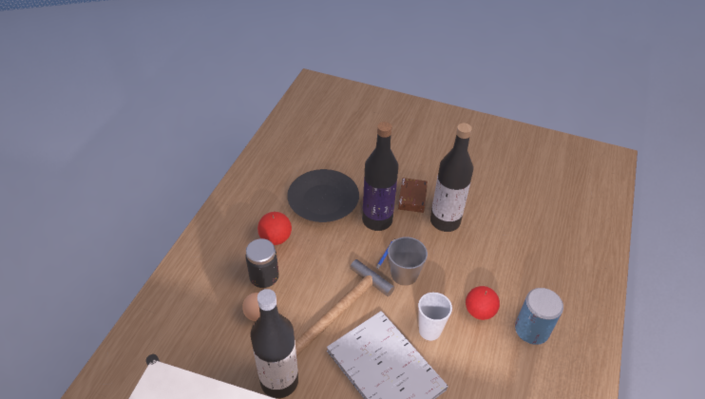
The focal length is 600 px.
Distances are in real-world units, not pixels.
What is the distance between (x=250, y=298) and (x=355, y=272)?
248 mm

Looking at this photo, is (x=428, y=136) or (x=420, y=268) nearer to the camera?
(x=420, y=268)

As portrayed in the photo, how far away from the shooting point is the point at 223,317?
129.0 cm

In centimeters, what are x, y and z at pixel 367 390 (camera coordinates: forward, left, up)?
(116.8, -2.9, -37.1)

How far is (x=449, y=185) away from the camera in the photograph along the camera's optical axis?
1.345 metres

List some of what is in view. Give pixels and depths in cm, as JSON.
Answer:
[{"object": "bottle", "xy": [380, 182], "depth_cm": 133.4}, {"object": "book", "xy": [387, 370], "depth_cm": 119.7}]

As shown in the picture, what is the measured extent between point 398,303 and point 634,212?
62.05 inches

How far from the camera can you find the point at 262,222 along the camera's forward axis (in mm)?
1384

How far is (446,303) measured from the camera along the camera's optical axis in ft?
4.031

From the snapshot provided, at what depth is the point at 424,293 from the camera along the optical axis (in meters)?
1.342

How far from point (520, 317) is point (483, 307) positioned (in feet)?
0.256

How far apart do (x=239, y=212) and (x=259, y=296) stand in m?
0.546

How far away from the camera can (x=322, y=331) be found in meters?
1.258

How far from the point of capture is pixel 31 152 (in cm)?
264.0

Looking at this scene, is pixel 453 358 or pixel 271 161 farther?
pixel 271 161

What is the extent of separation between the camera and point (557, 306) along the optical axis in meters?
1.197

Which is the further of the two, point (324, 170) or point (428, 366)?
point (324, 170)

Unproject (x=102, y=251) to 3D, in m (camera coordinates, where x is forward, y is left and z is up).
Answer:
(2.289, 0.952, -0.197)
